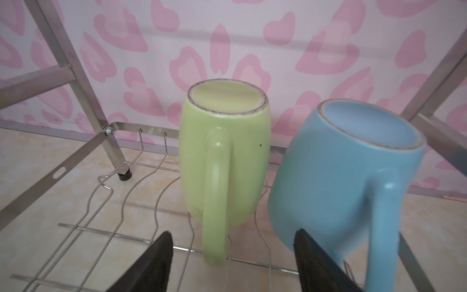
If crop_x is updated from the green mug seen at (224, 140)'s center x to the blue mug seen at (352, 157)'s center x, does the crop move toward the left or right? right
Which direction, right or left, do you sweep the blue mug seen at (352, 157) to get it farther from the gripper, as the camera sees it? right
